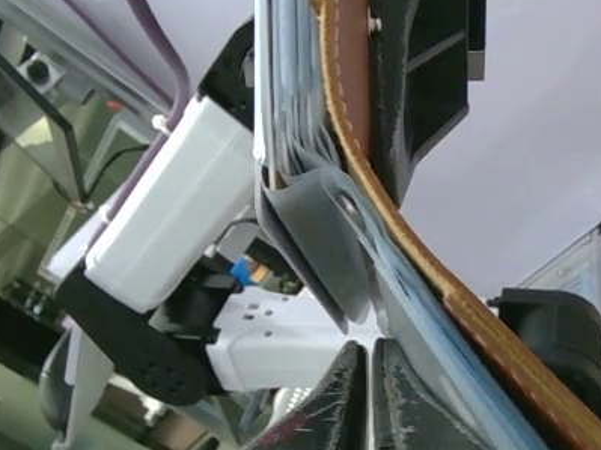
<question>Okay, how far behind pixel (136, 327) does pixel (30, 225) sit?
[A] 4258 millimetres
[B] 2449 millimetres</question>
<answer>[A] 4258 millimetres</answer>
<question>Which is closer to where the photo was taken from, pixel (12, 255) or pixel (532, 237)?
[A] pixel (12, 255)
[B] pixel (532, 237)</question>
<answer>[B] pixel (532, 237)</answer>
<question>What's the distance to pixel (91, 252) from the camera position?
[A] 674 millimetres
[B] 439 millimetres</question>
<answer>[B] 439 millimetres</answer>
